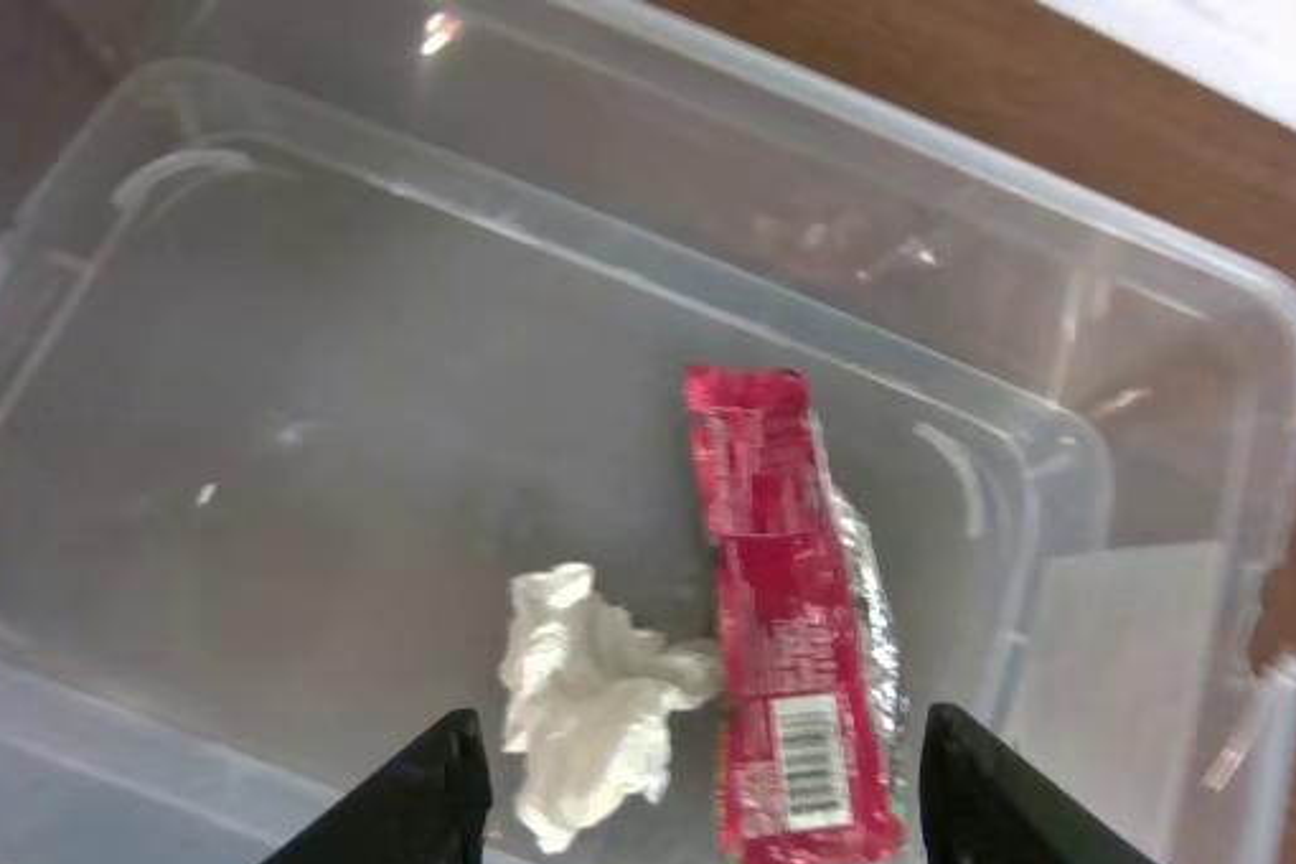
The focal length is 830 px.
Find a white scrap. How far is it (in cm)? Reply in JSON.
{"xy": [583, 712], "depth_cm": 18.7}
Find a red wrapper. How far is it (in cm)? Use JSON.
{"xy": [771, 623], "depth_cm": 21.4}
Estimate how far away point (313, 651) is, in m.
0.22
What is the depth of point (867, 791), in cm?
20.8
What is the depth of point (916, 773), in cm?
23.2
